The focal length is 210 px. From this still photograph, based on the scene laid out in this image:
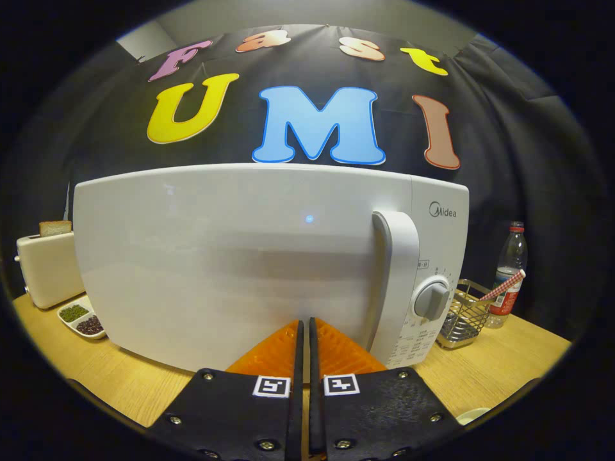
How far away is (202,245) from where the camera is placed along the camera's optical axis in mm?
127

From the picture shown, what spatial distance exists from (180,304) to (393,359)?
20.3cm

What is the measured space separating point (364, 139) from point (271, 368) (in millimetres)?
553

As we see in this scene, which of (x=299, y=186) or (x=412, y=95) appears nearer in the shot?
(x=299, y=186)

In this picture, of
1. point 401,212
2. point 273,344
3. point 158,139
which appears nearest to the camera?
point 273,344

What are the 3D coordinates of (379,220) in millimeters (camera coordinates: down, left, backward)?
(-7, -44, -124)

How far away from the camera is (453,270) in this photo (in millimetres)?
149

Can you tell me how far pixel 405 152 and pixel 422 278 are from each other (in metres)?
0.47

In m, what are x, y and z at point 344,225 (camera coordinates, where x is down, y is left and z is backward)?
(-0.004, -0.024, -0.133)

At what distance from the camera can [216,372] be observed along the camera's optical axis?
2.39 inches

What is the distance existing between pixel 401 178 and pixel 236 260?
13.0 cm

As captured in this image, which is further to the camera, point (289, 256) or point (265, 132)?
point (265, 132)

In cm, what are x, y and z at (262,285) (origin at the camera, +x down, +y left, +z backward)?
(4.2, 3.0, -13.3)

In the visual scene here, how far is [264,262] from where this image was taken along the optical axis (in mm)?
131

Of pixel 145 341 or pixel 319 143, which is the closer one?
pixel 145 341

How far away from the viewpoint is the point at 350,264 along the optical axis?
0.447ft

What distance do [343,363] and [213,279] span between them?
10.2 cm

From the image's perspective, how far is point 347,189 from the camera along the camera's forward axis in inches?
5.16

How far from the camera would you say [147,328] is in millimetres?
130

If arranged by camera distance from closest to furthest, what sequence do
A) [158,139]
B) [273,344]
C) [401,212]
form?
1. [273,344]
2. [401,212]
3. [158,139]

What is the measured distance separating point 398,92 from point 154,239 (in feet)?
2.41

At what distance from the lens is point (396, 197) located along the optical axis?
0.14 m

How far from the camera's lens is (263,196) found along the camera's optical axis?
127 millimetres
